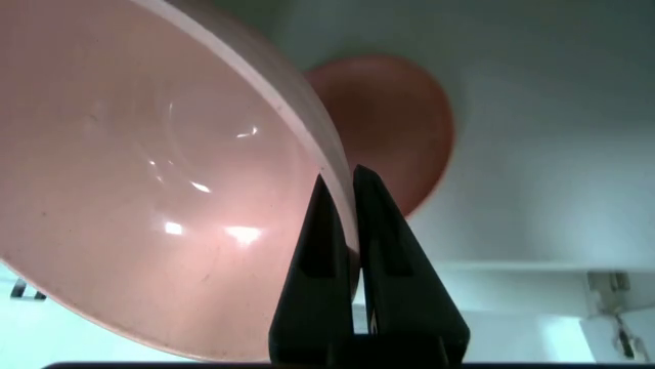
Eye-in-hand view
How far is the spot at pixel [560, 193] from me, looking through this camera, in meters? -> 0.189 m.
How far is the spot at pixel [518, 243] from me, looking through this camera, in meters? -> 0.188 m.
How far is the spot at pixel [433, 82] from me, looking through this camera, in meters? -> 0.227 m.
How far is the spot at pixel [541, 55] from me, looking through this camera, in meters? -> 0.222 m.
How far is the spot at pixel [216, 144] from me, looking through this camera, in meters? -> 0.142 m.
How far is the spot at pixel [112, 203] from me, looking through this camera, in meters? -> 0.147 m.
